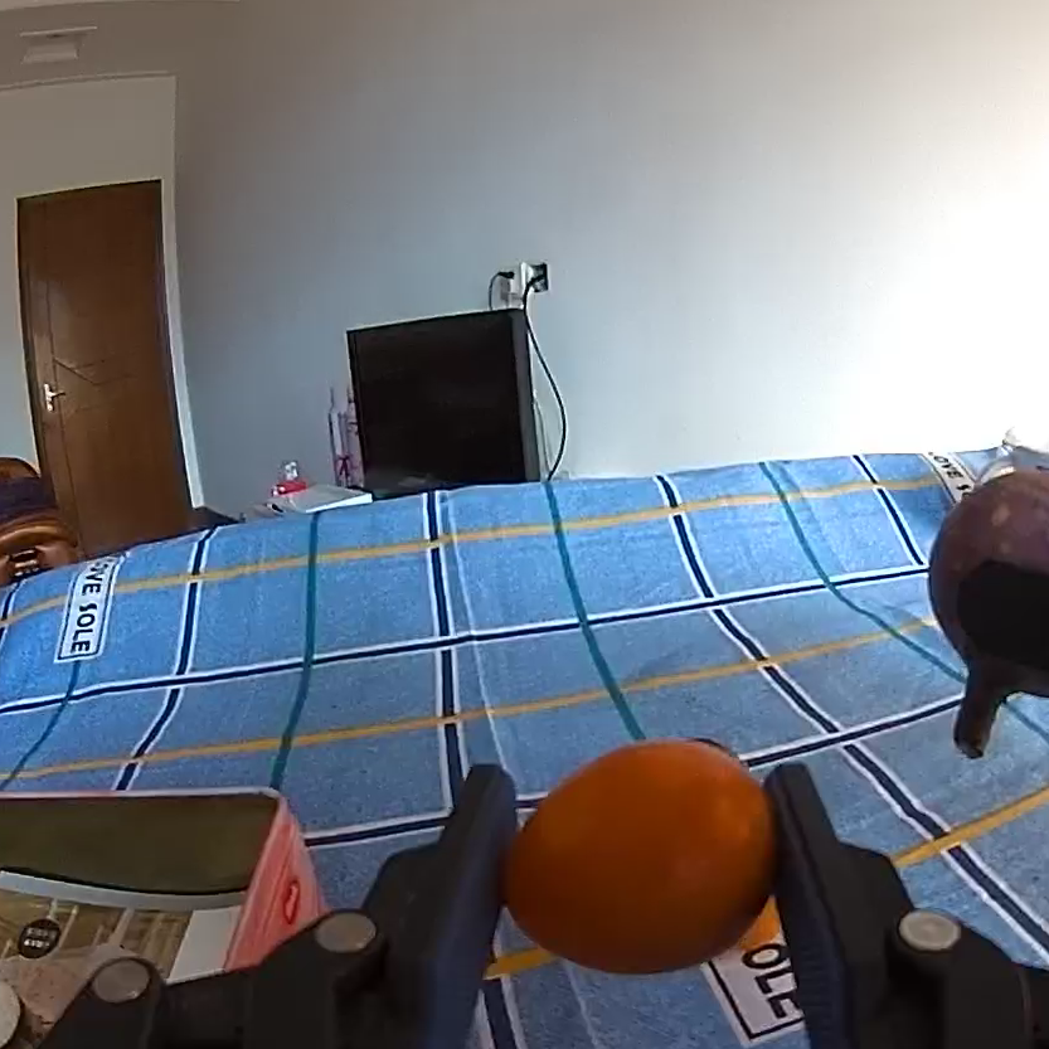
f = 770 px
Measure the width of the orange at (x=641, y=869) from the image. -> I'd put it at 3.7 cm.
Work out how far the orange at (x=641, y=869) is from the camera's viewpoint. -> Around 9.4 cm.
